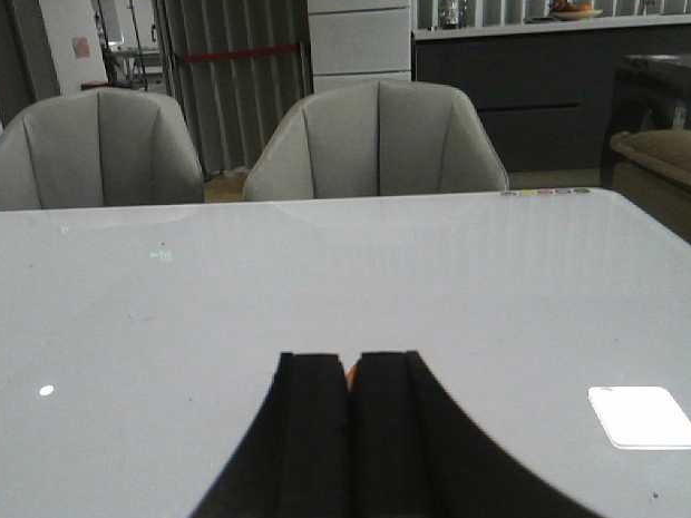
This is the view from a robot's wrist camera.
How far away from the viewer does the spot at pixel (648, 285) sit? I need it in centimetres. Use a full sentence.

The spot at pixel (648, 285) has a depth from the camera of 57 cm.

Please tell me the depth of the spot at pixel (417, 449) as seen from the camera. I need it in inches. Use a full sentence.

The spot at pixel (417, 449) is at a depth of 4 in.

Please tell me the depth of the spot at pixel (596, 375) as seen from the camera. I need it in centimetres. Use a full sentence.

In this image, the depth of the spot at pixel (596, 375) is roughly 44 cm.

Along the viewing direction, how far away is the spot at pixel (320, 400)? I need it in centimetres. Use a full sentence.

The z-distance from the camera to the spot at pixel (320, 400) is 10 cm.

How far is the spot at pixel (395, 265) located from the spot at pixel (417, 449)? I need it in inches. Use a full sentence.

The 3D distance between the spot at pixel (395, 265) and the spot at pixel (417, 449) comes to 22 in.

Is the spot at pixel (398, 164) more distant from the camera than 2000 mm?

No.

